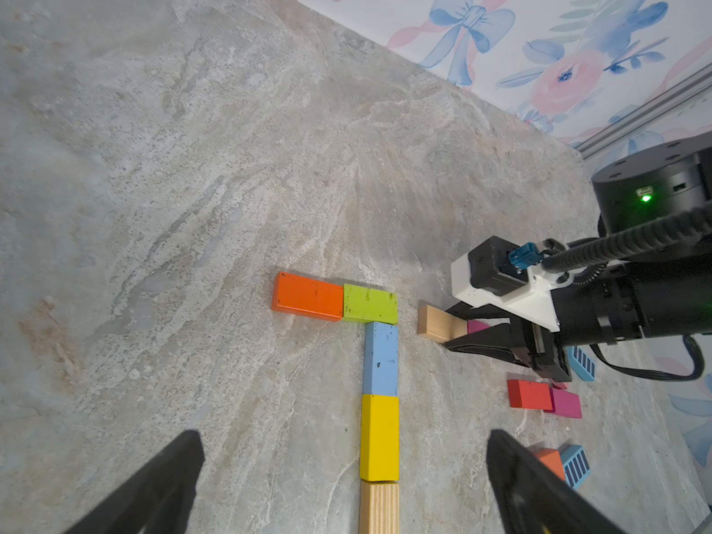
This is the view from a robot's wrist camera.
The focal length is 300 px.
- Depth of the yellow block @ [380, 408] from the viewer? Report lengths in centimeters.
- 25.5 cm
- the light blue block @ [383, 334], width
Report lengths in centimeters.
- 3.1 cm
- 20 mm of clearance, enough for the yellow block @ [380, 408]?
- no
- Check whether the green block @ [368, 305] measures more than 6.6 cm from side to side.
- no
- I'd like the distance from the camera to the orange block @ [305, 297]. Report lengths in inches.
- 9.9 in
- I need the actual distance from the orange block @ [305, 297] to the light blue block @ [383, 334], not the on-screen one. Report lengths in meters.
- 0.081 m
